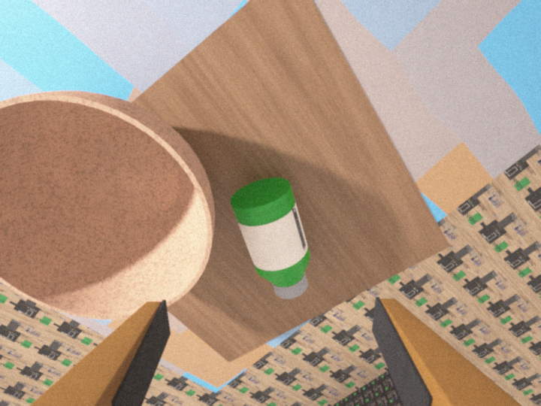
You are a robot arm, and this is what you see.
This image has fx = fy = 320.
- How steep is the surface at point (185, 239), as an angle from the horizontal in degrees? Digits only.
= 59
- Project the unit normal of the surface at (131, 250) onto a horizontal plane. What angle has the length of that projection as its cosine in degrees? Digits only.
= 39
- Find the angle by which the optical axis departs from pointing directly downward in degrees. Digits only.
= 27
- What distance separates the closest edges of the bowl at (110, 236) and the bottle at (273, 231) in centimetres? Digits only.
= 1.5
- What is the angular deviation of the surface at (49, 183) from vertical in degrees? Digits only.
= 39
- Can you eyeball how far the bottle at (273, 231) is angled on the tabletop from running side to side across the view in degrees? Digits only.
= 74
